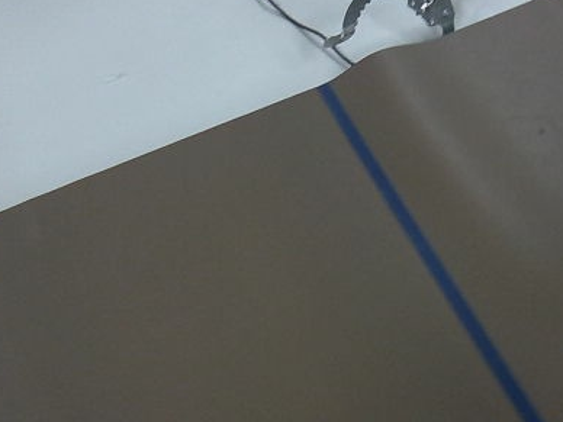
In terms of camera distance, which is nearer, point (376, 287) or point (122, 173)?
point (376, 287)

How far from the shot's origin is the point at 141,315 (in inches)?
17.52

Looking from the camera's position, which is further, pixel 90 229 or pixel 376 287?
pixel 90 229

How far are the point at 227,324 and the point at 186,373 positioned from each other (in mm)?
38

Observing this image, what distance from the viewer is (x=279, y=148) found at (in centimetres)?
49.4

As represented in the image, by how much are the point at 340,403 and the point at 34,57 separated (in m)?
0.526

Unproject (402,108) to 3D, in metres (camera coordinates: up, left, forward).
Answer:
(0.076, -0.089, 0.494)

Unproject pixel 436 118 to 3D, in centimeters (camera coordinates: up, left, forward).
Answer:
(6.8, -11.2, 48.5)

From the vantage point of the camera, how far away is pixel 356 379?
1.310 ft

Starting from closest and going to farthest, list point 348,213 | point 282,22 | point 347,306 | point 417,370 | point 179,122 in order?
point 417,370 → point 347,306 → point 348,213 → point 179,122 → point 282,22

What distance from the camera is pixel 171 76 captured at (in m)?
0.698

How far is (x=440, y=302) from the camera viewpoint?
0.414 m

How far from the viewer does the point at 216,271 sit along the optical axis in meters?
0.452

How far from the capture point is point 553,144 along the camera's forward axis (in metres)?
0.457

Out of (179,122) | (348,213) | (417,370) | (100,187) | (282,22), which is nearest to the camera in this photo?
(417,370)

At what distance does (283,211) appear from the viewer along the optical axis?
46.7 cm

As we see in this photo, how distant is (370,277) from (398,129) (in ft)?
0.390

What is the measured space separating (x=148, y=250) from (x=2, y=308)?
101 millimetres

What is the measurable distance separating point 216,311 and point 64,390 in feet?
0.337

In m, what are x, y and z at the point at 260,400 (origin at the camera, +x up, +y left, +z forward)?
(-0.113, 0.012, 0.403)

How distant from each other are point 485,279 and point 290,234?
132mm

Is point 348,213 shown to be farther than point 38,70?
No

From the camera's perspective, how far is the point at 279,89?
66.7 cm
